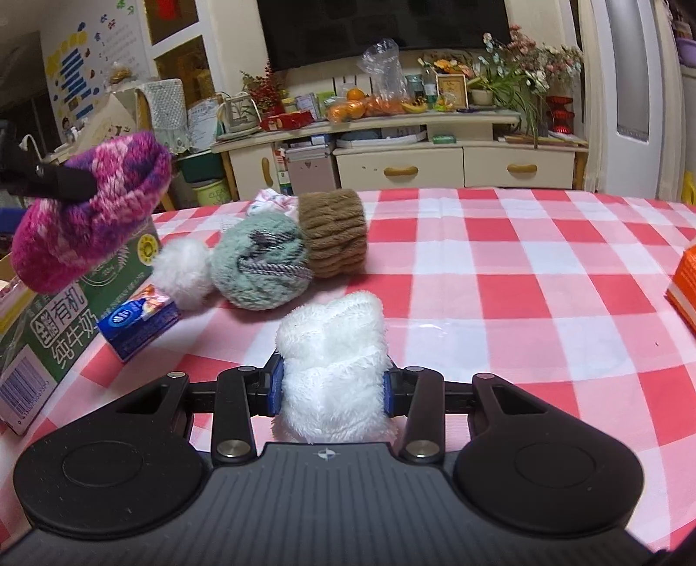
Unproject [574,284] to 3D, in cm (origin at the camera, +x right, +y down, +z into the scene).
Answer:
(18.7, 0.5, 20.1)

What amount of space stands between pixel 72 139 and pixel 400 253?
1.816m

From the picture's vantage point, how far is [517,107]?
3.565 feet

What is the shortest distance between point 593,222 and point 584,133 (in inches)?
47.78

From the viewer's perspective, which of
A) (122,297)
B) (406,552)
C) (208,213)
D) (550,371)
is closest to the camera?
(406,552)

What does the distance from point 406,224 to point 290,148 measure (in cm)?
119.0

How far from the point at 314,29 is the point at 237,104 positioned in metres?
0.538

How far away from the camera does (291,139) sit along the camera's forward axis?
1390mm

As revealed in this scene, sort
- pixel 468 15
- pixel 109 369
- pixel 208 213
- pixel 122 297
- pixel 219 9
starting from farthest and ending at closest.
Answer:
pixel 219 9
pixel 468 15
pixel 208 213
pixel 122 297
pixel 109 369

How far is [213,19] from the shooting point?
130.0cm

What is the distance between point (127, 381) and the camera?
212 millimetres

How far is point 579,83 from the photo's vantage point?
93.5cm

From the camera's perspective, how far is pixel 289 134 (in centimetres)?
132.4

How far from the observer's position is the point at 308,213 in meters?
0.251

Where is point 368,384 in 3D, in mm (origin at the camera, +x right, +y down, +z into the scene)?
(13, 36, 109)

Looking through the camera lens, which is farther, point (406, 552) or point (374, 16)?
point (374, 16)

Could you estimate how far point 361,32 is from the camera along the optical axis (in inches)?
46.97

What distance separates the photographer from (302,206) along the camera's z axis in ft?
0.849

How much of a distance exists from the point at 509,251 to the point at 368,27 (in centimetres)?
144.3

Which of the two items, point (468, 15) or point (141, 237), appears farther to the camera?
point (468, 15)

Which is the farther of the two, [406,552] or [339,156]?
[339,156]

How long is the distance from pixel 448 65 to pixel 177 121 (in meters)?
1.364

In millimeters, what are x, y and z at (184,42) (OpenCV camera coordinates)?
(-845, -1363, 1407)
